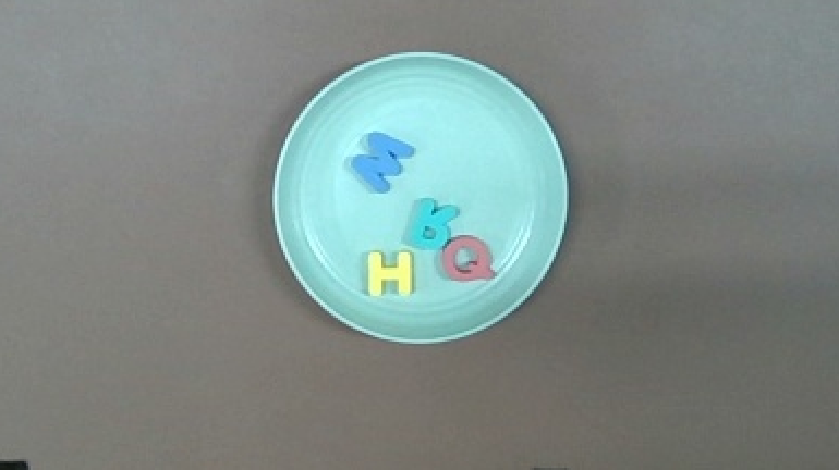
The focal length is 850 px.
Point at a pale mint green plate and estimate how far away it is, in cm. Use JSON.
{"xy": [487, 159], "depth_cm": 59.4}
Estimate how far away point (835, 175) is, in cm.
59.6
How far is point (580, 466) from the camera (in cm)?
62.1
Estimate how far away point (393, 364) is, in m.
0.615
